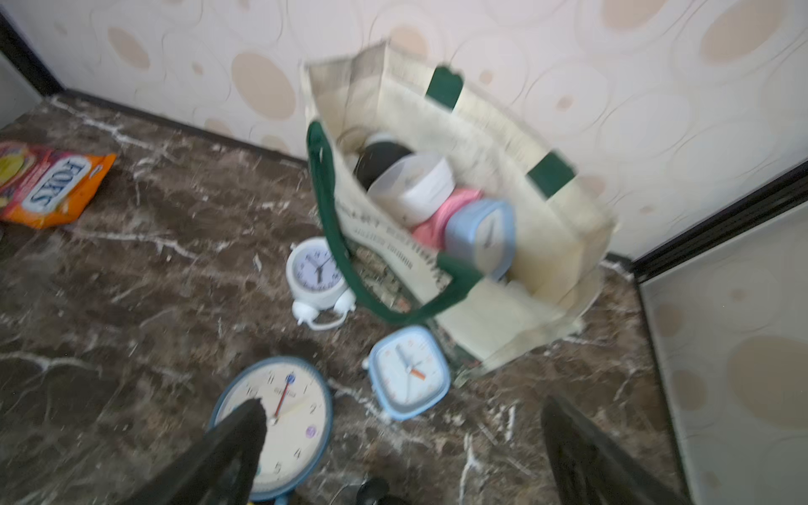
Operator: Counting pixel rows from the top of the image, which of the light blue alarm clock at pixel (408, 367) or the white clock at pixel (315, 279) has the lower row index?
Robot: The white clock
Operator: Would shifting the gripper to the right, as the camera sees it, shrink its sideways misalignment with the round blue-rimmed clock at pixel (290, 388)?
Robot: No
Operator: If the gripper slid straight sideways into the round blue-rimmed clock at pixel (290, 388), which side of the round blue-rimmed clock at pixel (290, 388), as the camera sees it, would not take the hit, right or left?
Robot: Left
